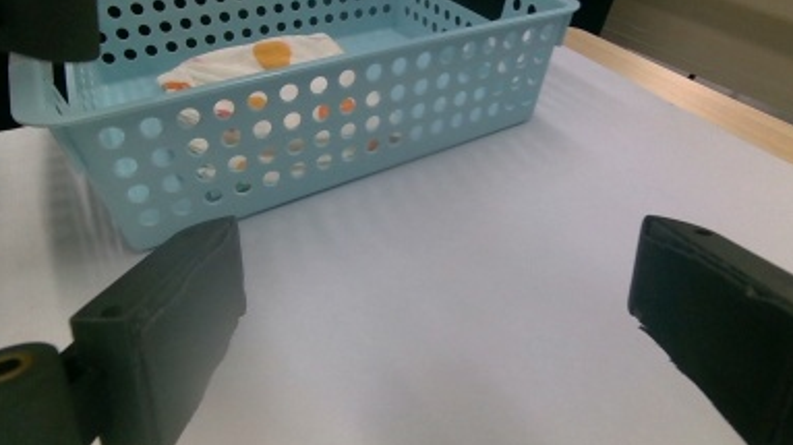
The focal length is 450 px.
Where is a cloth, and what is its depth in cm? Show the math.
Position in the image: (247, 56)
Endpoints: (157, 79), (333, 40)
Apparent size = √((333 - 157)² + (79 - 40)²) = 180 px
Actual size ≈ 13.5 cm
Depth = focal length × actual size / apparent size = 450 × 13.5 / 180 = 33.8 cm
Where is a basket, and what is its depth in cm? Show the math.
Position in the image: (301, 154)
Endpoints: (11, 104), (535, 104)
Apparent size = 535 - 11 = 524 px
Actual size ≈ 28.2 cm
Depth = focal length × actual size / apparent size = 450 × 28.2 / 524 = 24.2 cm
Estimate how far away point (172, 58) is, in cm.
35.5
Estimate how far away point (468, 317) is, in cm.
20.5
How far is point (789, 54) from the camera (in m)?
1.083
